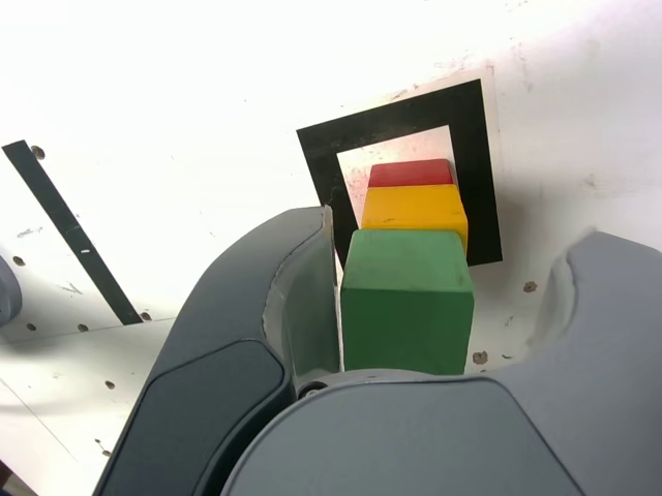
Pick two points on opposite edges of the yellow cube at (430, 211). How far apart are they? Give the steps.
Real size ≈ 4.6 cm
Edges: (366, 197), (467, 220)
Apparent size = sqrt((467 - 366)^2 + (220 - 197)^2) = 104 px
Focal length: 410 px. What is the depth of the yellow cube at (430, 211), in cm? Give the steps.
Distance from the camera = focal length * real size / apparent size = 410 * 4.6 / 104 = 18.1 cm
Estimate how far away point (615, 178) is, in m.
0.209
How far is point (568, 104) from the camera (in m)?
0.195
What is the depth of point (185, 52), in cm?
21.1
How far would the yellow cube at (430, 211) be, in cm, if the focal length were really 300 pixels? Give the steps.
Distance from the camera = focal length * real size / apparent size = 300 * 4.6 / 104 = 13.3 cm
